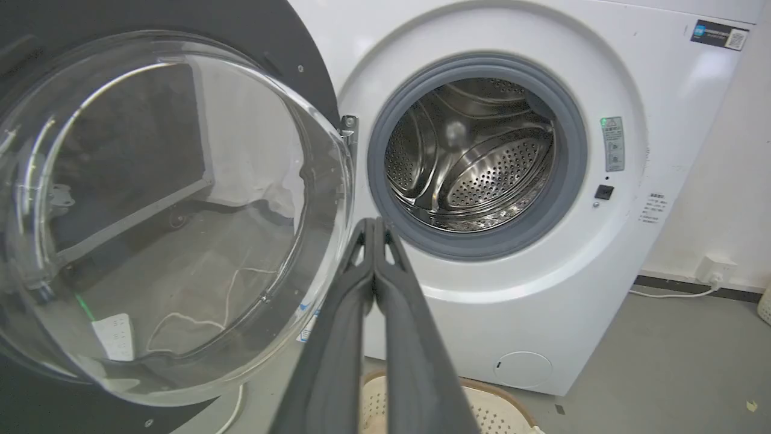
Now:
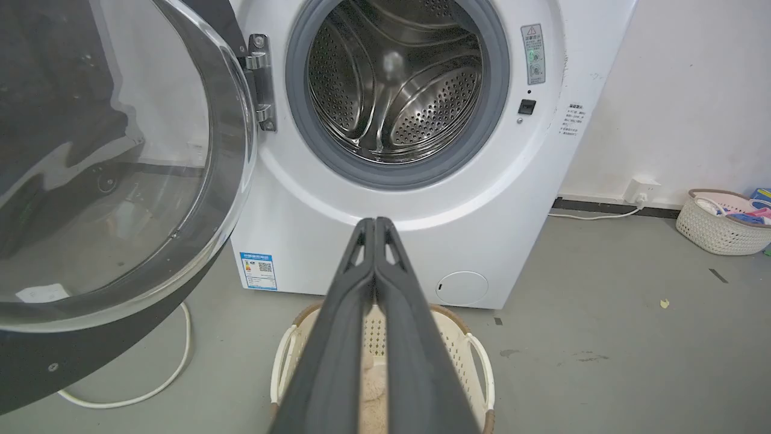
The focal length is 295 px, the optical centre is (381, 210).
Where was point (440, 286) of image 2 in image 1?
[498, 364]
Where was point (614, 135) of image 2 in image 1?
[684, 209]
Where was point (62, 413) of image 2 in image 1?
out of view
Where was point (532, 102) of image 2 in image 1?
[610, 188]
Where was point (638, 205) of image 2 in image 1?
[713, 285]
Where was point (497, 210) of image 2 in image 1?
[568, 291]
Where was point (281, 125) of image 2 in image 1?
[358, 192]
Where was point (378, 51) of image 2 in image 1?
[441, 120]
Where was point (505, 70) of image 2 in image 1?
[582, 156]
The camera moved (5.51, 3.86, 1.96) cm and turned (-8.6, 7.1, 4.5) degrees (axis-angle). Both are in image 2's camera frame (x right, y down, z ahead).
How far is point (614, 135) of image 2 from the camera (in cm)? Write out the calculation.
Same point in image 1: (684, 209)
Lens distortion: too large to triangulate
Depth by eye ≈ 98.8 cm
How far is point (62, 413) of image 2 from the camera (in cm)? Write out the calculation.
Same point in image 1: out of view, so can't triangulate
Depth by eye ≈ 46.1 cm
